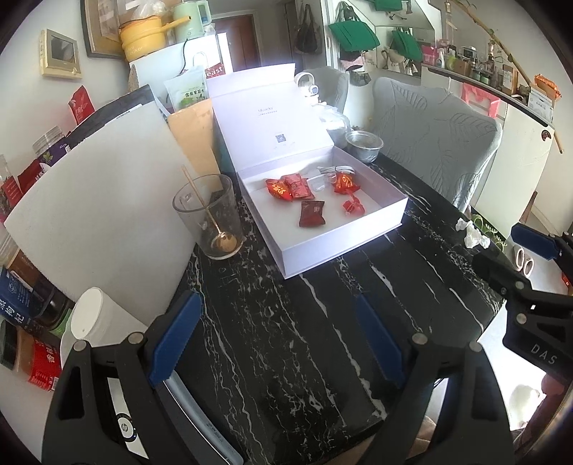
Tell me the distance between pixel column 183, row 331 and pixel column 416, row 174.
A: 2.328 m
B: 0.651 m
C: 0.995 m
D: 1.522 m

B: 0.651 m

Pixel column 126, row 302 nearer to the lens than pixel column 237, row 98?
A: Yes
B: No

A: Yes

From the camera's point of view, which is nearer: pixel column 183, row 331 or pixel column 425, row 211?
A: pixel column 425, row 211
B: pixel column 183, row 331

B: pixel column 183, row 331

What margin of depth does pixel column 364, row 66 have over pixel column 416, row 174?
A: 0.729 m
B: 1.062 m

B: 1.062 m

